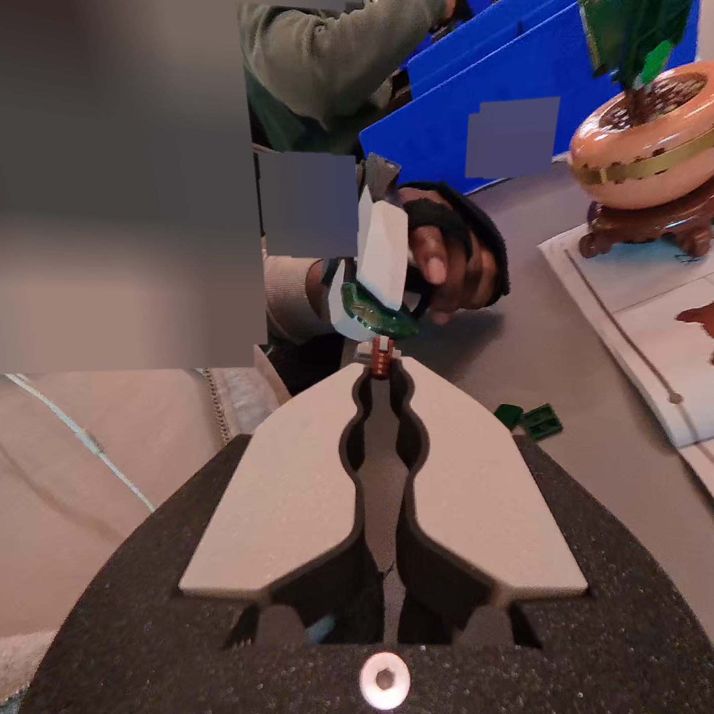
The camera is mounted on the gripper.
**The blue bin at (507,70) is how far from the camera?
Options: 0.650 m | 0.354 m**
0.354 m

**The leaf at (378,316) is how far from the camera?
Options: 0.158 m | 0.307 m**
0.158 m

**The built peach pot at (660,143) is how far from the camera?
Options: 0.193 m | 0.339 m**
0.193 m

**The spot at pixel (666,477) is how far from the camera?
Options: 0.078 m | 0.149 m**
0.149 m

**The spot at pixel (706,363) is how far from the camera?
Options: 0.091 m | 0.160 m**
0.160 m

